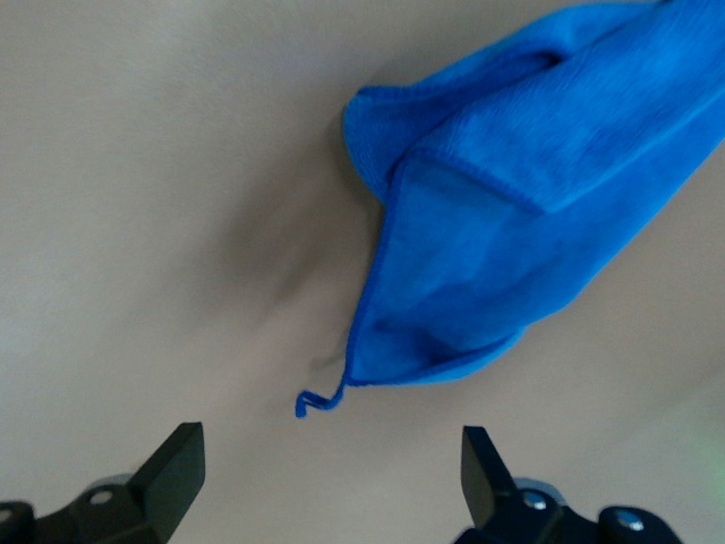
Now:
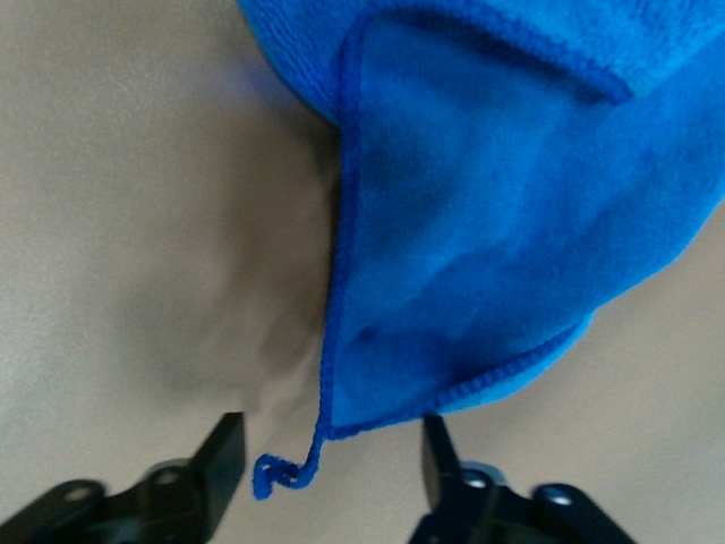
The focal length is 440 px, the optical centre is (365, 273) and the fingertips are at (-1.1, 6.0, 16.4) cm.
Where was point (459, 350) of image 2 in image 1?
[435, 344]
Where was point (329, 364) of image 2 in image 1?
[352, 342]
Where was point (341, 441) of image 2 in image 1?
[355, 387]
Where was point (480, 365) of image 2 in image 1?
[447, 355]
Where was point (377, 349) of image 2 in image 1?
[384, 337]
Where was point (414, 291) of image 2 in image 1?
[412, 303]
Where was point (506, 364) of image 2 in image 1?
[462, 356]
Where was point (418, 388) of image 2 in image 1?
[407, 365]
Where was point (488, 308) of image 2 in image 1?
[456, 320]
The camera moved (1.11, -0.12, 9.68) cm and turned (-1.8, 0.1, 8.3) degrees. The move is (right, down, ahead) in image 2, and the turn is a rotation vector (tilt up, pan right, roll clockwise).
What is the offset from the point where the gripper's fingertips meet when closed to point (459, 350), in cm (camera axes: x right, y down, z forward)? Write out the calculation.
In image 1: (435, 344)
Lens distortion: small
With the camera's turn undone = (435, 344) rotated by (1.8, -0.1, -8.3) degrees = (442, 319)
Disparity in y = 319 - 350 = -31 px
Pixels from centre = 319 - 273 = 46 px
Depth = (focal length * move down - pixels from centre * move ahead) / disparity = (440 * (-0.12) - 46 * 9.68) / (-31) = (-52.8 - 445.28) / (-31) = -498.08 / (-31) = 16.1 cm
Right of the camera = (x - centre x) * depth / focal length = (459 - 365) * 16.1 / 440 = 3.4 cm
Down from the camera = (y - centre y) * depth / focal length = (350 - 273) * 16.1 / 440 = 2.8 cm
Offset = (right, down, depth) - fingertips = (3.4, 2.8, 16.1) - (-1.1, 6.0, 16.4) = (4.5, -3.2, -0.3) cm
Between the fingers? no
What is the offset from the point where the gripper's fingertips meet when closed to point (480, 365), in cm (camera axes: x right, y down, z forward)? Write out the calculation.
In image 1: (447, 355)
Lens distortion: small
With the camera's turn undone = (447, 355) rotated by (1.8, -0.1, -8.3) degrees = (456, 328)
Disparity in y = 328 - 365 = -37 px
Pixels from centre = 328 - 273 = 55 px
Depth = (focal length * move down - pixels from centre * move ahead) / disparity = (440 * (-0.12) - 55 * 9.68) / (-37) = (-52.8 - 532.4) / (-37) = -585.2 / (-37) = 15.8 cm
Right of the camera = (x - centre x) * depth / focal length = (480 - 365) * 15.8 / 440 = 4.1 cm
Down from the camera = (y - centre y) * depth / focal length = (365 - 273) * 15.8 / 440 = 3.3 cm
Offset = (right, down, depth) - fingertips = (4.1, 3.3, 15.8) - (-1.1, 6.0, 16.4) = (5.2, -2.7, -0.6) cm
Between the fingers? no
